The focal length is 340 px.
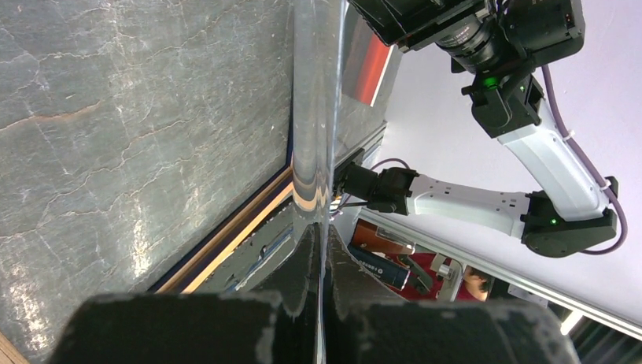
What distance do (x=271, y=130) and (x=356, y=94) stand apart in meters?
0.26

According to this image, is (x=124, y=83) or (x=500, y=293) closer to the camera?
(x=124, y=83)

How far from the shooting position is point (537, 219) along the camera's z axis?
508 mm

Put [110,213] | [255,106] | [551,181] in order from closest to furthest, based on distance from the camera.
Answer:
[110,213] → [255,106] → [551,181]

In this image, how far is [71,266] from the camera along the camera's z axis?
0.21 meters

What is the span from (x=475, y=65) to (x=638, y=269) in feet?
2.75

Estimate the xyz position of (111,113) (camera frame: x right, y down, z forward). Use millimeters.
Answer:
(-118, -39, 193)

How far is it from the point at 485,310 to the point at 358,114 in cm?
64.0

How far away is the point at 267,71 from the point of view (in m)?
0.32

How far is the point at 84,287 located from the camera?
0.22 meters

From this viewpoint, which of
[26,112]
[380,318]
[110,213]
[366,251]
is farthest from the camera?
[366,251]

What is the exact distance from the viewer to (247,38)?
0.28 m

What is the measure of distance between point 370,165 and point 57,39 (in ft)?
2.69

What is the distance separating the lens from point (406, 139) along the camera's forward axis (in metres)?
0.95

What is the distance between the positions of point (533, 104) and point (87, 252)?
0.46m

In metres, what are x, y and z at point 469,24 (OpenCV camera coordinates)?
(0.141, -0.150, 0.322)

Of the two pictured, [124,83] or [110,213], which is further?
[110,213]

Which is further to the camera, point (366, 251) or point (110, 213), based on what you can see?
point (366, 251)

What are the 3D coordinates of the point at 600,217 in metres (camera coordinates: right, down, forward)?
(0.379, 0.047, 0.451)

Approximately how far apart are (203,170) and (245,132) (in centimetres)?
5.9

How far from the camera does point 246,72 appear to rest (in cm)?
29.1

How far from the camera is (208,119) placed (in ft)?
0.89

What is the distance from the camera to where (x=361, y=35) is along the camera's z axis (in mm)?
503
